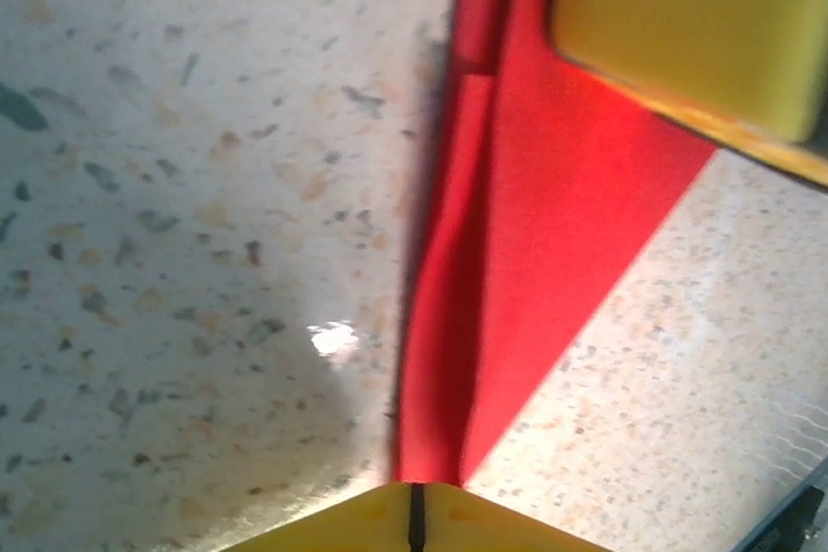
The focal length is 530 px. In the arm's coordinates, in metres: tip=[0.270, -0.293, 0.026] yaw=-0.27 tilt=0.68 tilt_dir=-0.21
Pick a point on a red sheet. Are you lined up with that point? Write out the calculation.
Red sheet: at (561, 177)
Going straight down, the gripper lands at: (374, 468)
Error right in the image ≈ 0.042 m
Error up in the image ≈ 0.051 m
Image right, in the arm's axes = (cos(yaw), sin(yaw)) = (cos(-0.27), sin(-0.27)) = (0.964, -0.267)
Image up, in the arm's axes = (-sin(yaw), cos(yaw)) = (0.267, 0.964)
Move = error right · image right + error up · image up = 0.042 · (0.964, -0.267) + 0.051 · (0.267, 0.964) = (0.054, 0.038) m
New position = tip + move = (0.270, -0.293) + (0.054, 0.038) = (0.324, -0.255) m
Distance to move = √(0.054² + 0.038²) = 0.066 m
Lined up (within 0.02 m)? 0.066 ≥ 0.02, so no
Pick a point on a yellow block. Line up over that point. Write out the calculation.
Yellow block: at (743, 52)
Going straight down, the gripper lands at: (374, 468)
Error right in the image ≈ 0.029 m
Error up in the image ≈ 0.071 m
Image right, in the arm's axes = (cos(yaw), sin(yaw)) = (cos(-0.27), sin(-0.27)) = (0.964, -0.267)
Image up, in the arm's axes = (-sin(yaw), cos(yaw)) = (0.267, 0.964)
Move = error right · image right + error up · image up = 0.029 · (0.964, -0.267) + 0.071 · (0.267, 0.964) = (0.047, 0.061) m
New position = tip + move = (0.270, -0.293) + (0.047, 0.061) = (0.317, -0.232) m
Distance to move = √(0.047² + 0.061²) = 0.077 m
Lined up already (within 0.02 m)? 0.077 ≥ 0.02, so no
